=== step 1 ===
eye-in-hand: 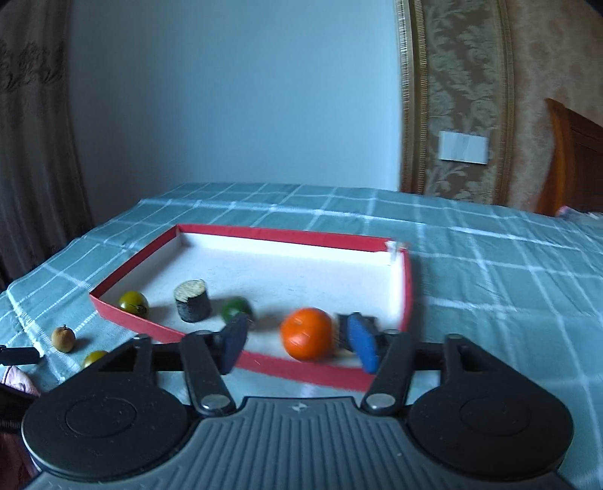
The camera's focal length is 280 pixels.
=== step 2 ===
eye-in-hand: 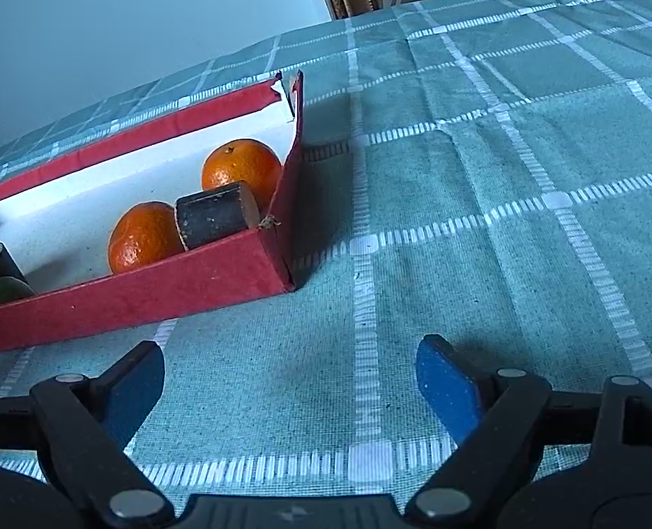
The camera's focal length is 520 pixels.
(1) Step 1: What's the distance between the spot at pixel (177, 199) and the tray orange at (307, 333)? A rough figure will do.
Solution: 542 millimetres
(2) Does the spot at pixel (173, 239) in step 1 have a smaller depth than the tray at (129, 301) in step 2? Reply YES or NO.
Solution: NO
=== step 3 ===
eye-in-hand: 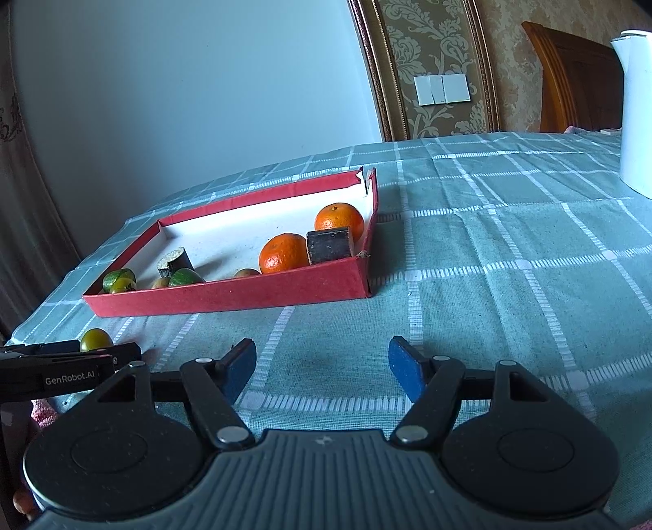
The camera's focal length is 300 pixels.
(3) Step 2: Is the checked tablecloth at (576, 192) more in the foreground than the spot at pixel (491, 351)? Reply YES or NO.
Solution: NO
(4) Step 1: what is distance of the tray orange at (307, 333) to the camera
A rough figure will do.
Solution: 207 millimetres
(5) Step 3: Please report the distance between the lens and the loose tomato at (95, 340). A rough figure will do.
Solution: 204 millimetres
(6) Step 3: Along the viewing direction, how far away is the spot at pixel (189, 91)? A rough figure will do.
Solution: 750 millimetres
